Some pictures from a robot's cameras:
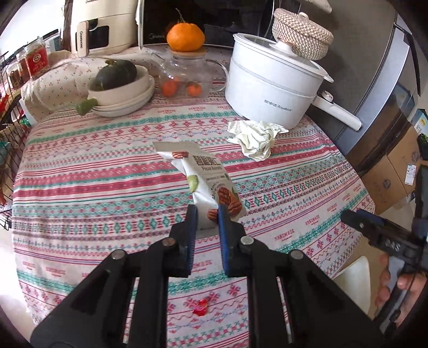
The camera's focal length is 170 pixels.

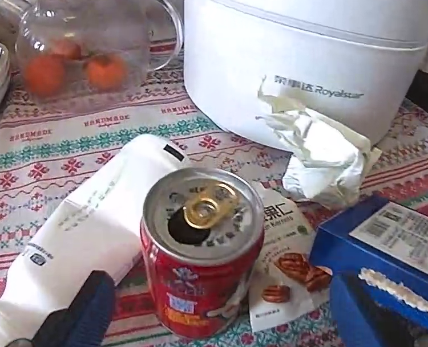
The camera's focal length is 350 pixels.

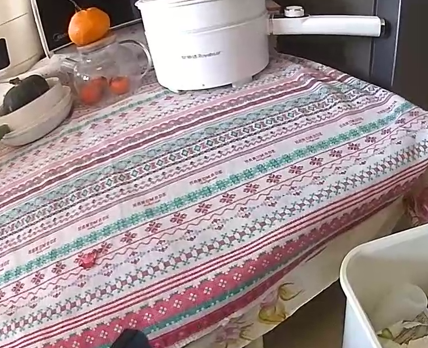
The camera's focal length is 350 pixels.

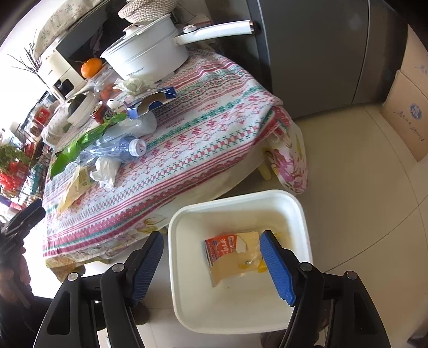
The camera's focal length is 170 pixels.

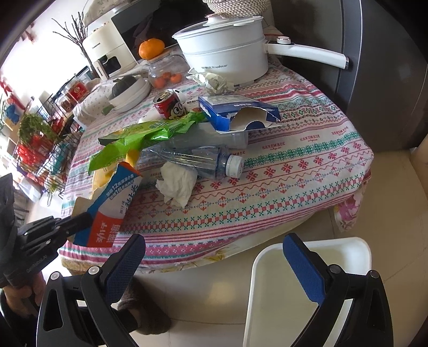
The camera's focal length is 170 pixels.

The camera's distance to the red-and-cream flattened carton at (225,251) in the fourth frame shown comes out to 41.9 centimeters.
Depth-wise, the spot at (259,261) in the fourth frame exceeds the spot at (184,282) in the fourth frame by 12.4 centimeters.
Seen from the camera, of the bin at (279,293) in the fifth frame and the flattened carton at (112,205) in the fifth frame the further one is the bin.
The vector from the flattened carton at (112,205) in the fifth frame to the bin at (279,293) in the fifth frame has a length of 34.9 centimeters.
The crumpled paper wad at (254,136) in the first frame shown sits 28.3 centimeters from the camera.
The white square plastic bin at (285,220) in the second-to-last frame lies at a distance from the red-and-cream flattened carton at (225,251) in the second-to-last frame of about 20.3 centimeters.
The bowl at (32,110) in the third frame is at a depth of 57.5 centimeters.
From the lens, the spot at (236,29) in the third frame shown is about 53.4 centimeters away.
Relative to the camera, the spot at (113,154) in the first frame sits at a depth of 25.9 centimeters.
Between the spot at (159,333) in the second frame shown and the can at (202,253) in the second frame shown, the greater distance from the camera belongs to the spot at (159,333) in the second frame shown.
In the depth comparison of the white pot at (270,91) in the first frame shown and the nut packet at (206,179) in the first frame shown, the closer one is the nut packet.
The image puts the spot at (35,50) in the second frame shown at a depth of 28.2 centimeters.
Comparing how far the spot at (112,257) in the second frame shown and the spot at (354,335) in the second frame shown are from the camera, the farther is the spot at (112,257) in the second frame shown.
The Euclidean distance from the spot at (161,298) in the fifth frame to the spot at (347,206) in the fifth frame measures 64.4 centimeters.
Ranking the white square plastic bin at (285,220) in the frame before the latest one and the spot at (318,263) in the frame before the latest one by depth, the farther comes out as the spot at (318,263) in the frame before the latest one.
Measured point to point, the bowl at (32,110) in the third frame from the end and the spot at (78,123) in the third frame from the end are 9.5 centimeters apart.
